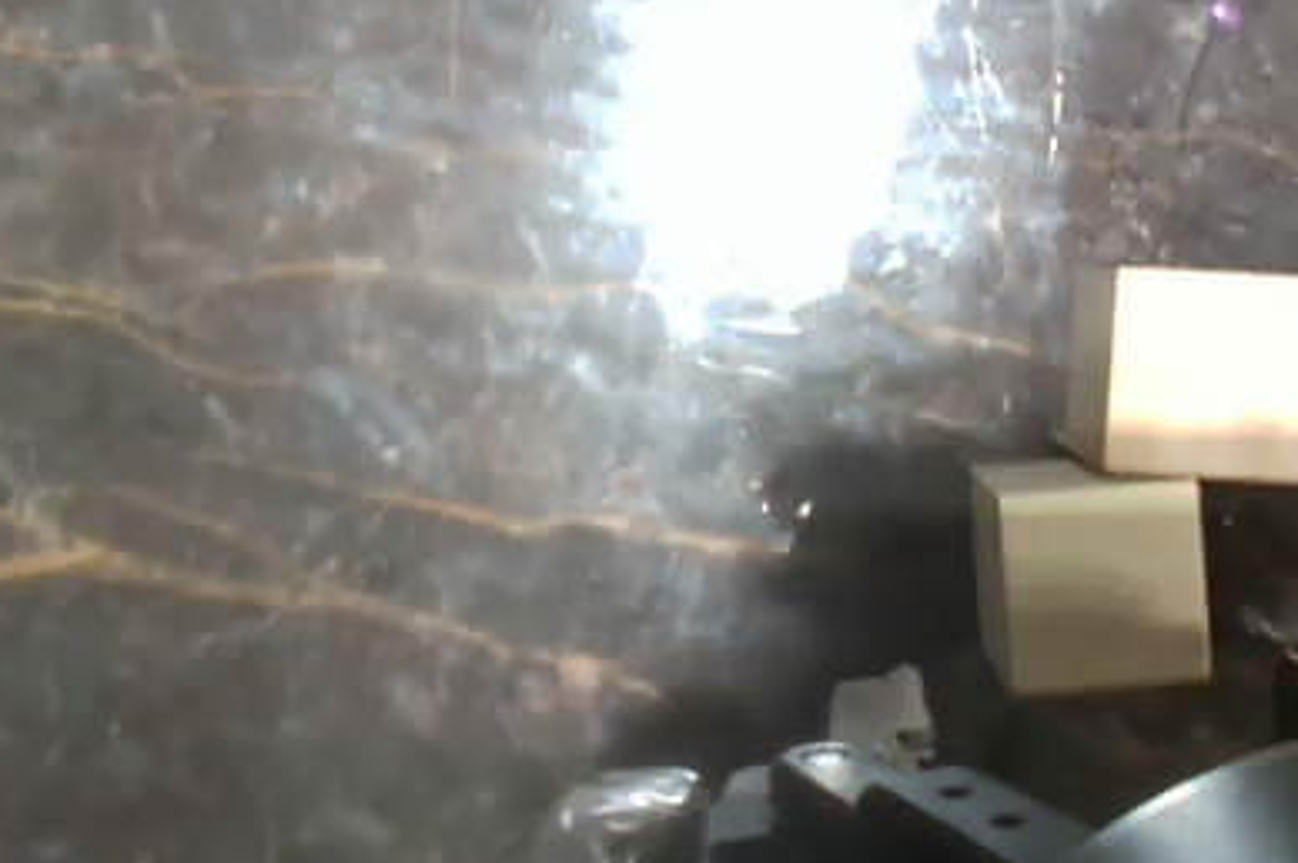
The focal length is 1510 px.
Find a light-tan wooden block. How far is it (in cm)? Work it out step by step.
Position in the image: (1088, 540)
Edges: (1084, 469), (1098, 686)
Size in the image = sqrt((1098 - 1084)^2 + (686 - 469)^2) = 217 px
Physical size ≈ 3.2 cm
Depth = focal length * physical size / size in the image = 1510 * 3.2 / 217 = 22.3 cm
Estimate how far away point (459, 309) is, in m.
0.25
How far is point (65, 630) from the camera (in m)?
0.25
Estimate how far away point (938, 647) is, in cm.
25.1
